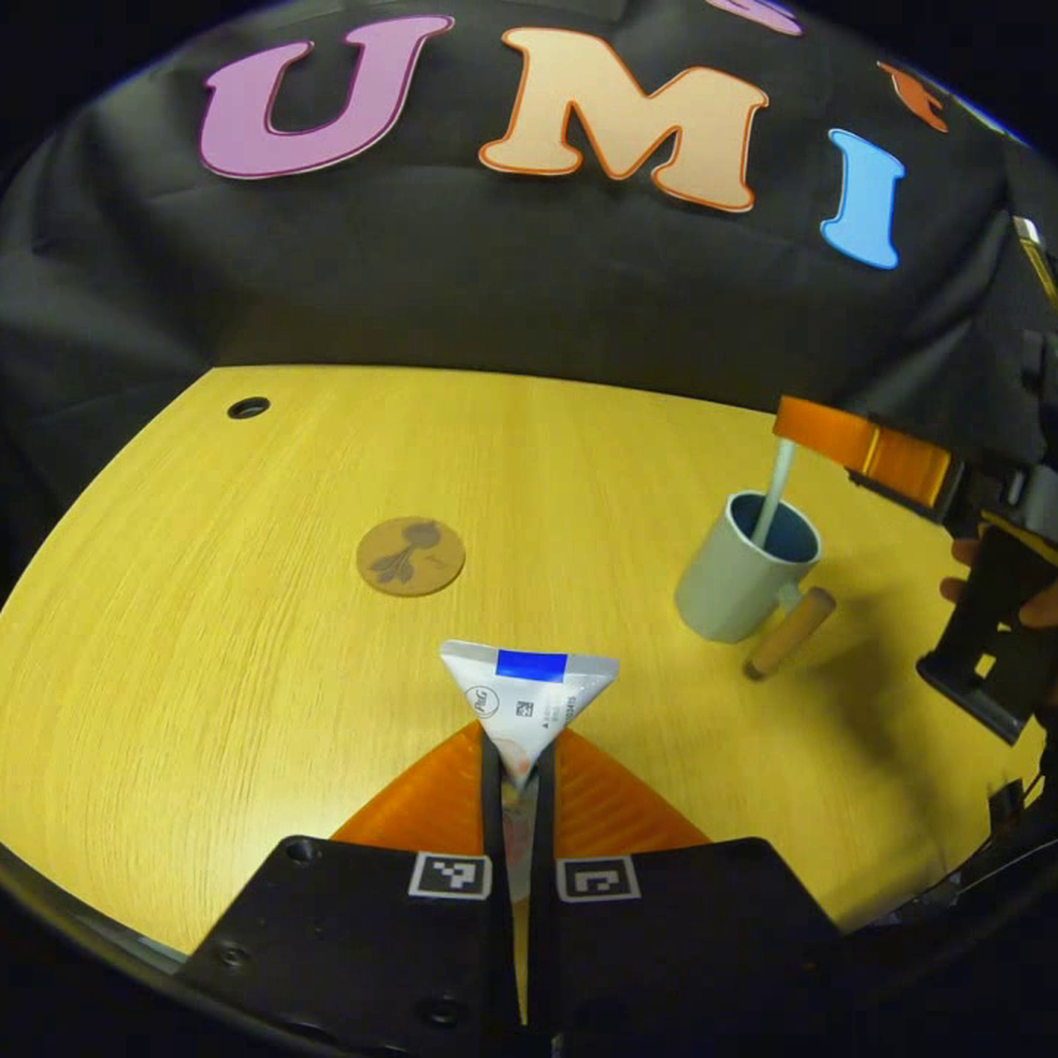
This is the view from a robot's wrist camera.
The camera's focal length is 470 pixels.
Is the round coaster at (412, 556) too wide for a parallel gripper with a 150 millimeters stroke? -> no
How should the toothpaste at (529, 692) be displaced, using the camera's left/right, up/down and forward/back directions, so that it sits where the round coaster at (412, 556) is? Answer in millimetres. -> left by 88 millimeters, up by 31 millimeters, forward by 228 millimeters
